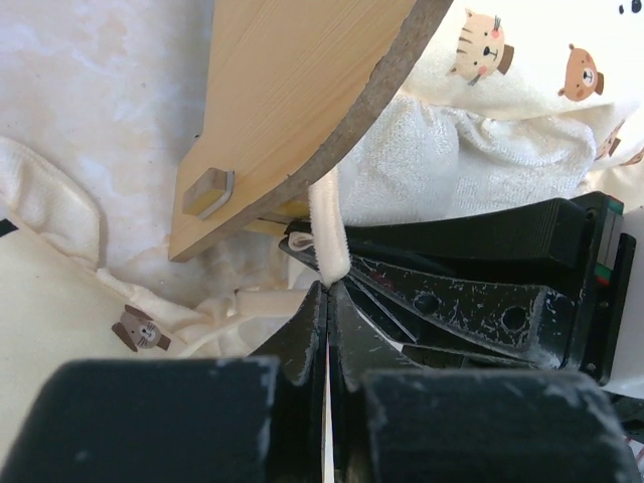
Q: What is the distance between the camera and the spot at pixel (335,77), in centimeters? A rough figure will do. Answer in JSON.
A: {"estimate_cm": 11}
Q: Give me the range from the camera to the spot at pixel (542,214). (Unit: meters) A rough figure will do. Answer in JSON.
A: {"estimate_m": 0.12}
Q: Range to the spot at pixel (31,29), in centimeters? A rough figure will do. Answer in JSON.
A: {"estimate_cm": 21}
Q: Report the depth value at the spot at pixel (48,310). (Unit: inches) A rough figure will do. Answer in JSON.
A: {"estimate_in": 6}
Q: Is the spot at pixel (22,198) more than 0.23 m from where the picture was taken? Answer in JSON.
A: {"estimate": false}
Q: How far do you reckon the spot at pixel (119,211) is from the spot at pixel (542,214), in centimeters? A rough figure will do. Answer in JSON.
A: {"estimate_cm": 21}
